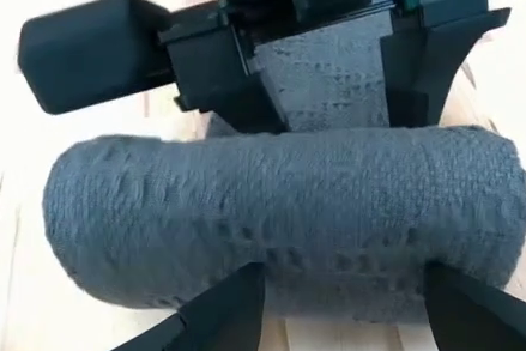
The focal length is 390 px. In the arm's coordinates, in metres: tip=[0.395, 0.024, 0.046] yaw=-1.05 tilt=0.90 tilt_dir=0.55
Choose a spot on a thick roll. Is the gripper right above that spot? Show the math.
Thick roll: pixel (290, 231)
Going straight down, the gripper lands at: (351, 280)
Offset right in the image ≈ -0.016 m
Offset up in the image ≈ 0.008 m
Image right, in the arm's axes = (cos(yaw), sin(yaw)) = (cos(-1.05), sin(-1.05)) = (0.498, -0.867)
Image up, in the arm's axes = (-sin(yaw), cos(yaw)) = (0.867, 0.498)
Move = offset right × image right + offset up × image up = -0.016 × (0.498, -0.867) + 0.008 × (0.867, 0.498) = (-0.001, 0.018) m
Goal = tip + move = (0.395, 0.024) + (-0.001, 0.018) = (0.394, 0.042) m
Length of the move = √((-0.001)² + 0.018²) = 0.018 m
Lined up (within 0.02 m)? 0.018 < 0.02, so yes
